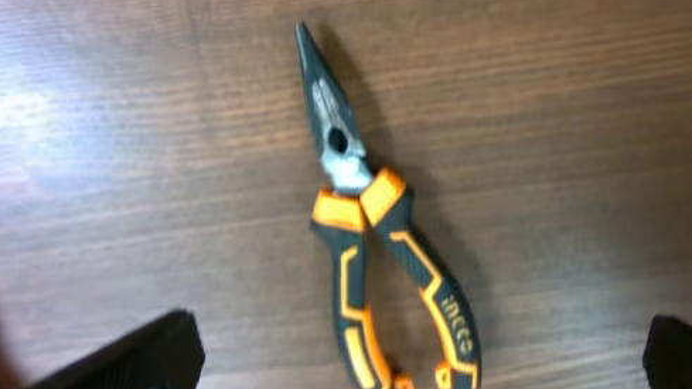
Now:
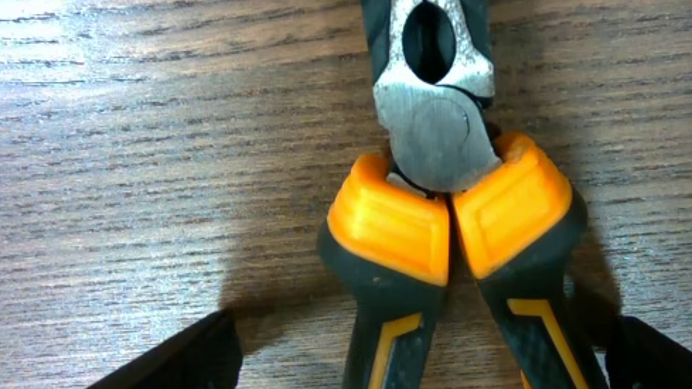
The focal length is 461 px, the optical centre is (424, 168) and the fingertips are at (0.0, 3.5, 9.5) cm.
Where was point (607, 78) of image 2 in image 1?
[420, 149]
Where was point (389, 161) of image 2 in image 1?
[331, 185]
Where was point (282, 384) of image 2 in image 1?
[289, 304]
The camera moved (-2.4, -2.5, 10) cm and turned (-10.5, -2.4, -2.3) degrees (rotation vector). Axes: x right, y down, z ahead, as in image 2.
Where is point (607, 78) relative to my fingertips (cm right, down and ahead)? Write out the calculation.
Same point in image 1: (420, 149)
Lens distortion: small
Corrected for the turn = (420, 149) rotated by (10.5, 2.4, 2.3) degrees = (442, 63)
Disparity in x = 442 − 607 = -165 px
Pixels from centre = 442 − 424 = 18 px
Depth = (focal length × move right − pixels from centre × move ahead) / disparity = (461 × (-2.4) − 18 × 10) / (-165) = (-1106.4 − 180) / (-165) = -1286.4 / (-165) = 7.8 cm
Right of the camera = (x − centre x) × depth / focal length = (607 − 424) × 7.8 / 461 = 3.1 cm
Down from the camera = (y − centre y) × depth / focal length = (78 − 168) × 7.8 / 461 = -1.5 cm
From the fingertips = (right, down, depth) − fingertips = (3.1, -1.5, 7.8) − (0.0, 3.5, 9.5) = (3.1, -5.0, -1.7) cm
Is that point where the fingertips would close? no
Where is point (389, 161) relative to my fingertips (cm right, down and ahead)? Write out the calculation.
Same point in image 1: (331, 185)
Lens distortion: small
Corrected for the turn = (331, 185) rotated by (10.5, 2.4, 2.3) degrees = (351, 97)
Disparity in y = 97 − 161 = -64 px
Pixels from centre = 97 − 168 = -71 px
Depth = (focal length × move down − pixels from centre × move ahead) / disparity = (461 × (-2.5) − (-71) × 10) / (-64) = (-1152.5 − (-710)) / (-64) = -442.5 / (-64) = 6.9 cm
Right of the camera = (x − centre x) × depth / focal length = (389 − 424) × 6.9 / 461 = -0.5 cm
Down from the camera = (y − centre y) × depth / focal length = (161 − 168) × 6.9 / 461 = -0.1 cm
From the fingertips = (right, down, depth) − fingertips = (-0.5, -0.1, 6.9) − (0.0, 3.5, 9.5) = (-0.5, -3.6, -2.6) cm
Is that point where the fingertips would close? no
